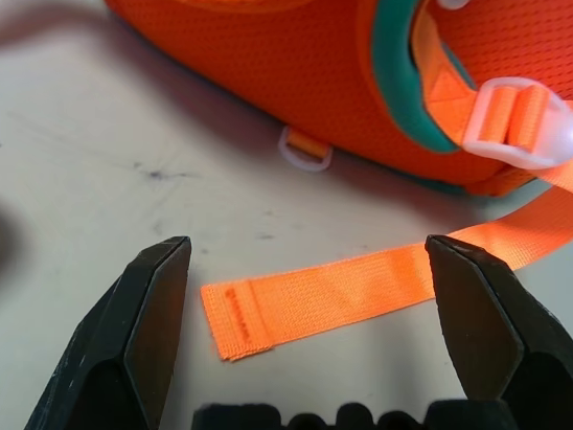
Under 30 cm from the camera, the orange strap at (x=364, y=291)? Answer yes or no. Answer: yes
Guess how far the spot at pixel (x=470, y=276) is from the lens. Report lengths in centimetres. Answer: 9.9 cm
What's the camera depth reading for the spot at pixel (x=292, y=21)? Report lengths in centimetres. Answer: 14.4 cm
How far are the orange strap at (x=364, y=291) and the spot at pixel (x=470, y=276) from each other? Report lengths in centimetres. Answer: 6.6 cm
